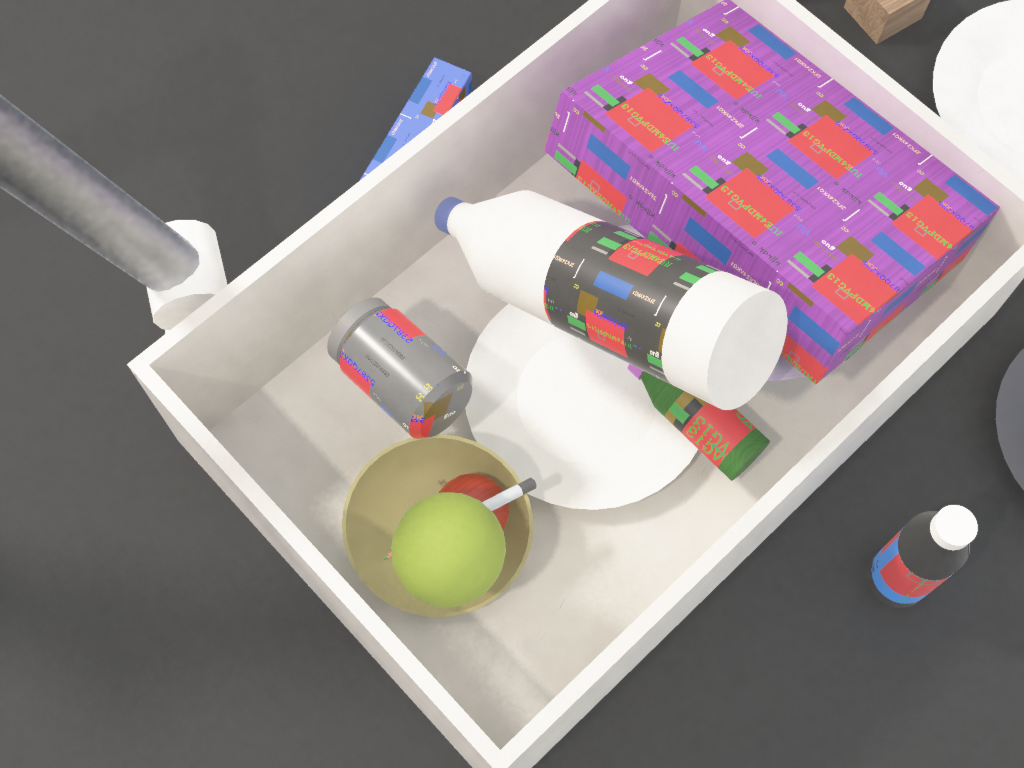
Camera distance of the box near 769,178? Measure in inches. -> 41.0 in
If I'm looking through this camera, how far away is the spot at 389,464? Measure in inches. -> 42.4 in
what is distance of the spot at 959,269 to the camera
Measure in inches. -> 46.2 in
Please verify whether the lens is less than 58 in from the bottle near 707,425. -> Yep
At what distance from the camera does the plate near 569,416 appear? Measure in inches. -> 45.4 in
